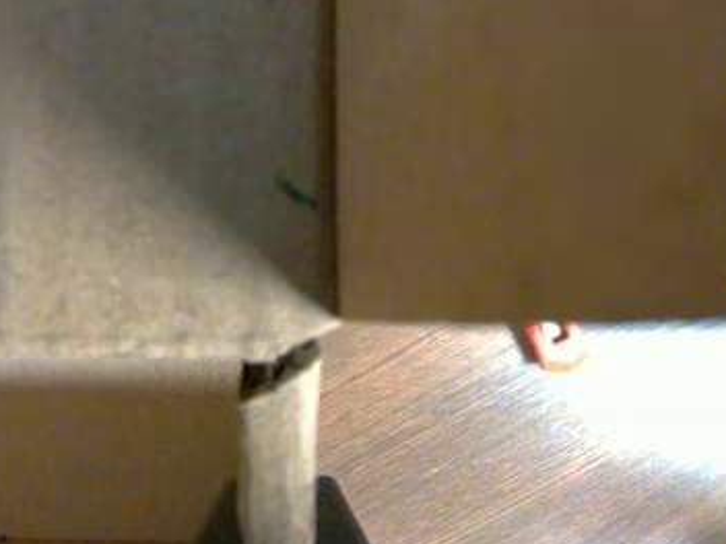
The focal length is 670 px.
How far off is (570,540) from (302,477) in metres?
0.34

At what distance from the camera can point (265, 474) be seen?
6.5 centimetres

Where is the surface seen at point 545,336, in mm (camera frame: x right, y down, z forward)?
(87, 32, 337)

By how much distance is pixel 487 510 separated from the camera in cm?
35.1

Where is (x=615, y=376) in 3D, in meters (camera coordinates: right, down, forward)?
(0.125, 0.052, 0.350)

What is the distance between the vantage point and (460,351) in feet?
1.09

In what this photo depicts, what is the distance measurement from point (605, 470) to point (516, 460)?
48 millimetres

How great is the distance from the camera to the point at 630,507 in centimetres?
36.5

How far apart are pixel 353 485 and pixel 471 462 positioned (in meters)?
0.06

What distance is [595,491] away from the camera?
0.36 metres

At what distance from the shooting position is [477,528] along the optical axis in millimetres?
352

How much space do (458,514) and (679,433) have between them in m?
0.12

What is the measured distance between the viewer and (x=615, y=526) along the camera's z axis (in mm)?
365

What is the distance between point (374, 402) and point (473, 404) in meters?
0.05

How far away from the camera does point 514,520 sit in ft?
1.16

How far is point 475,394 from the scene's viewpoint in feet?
1.11

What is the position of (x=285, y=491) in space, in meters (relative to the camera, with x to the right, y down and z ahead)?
(-0.008, 0.022, 0.066)
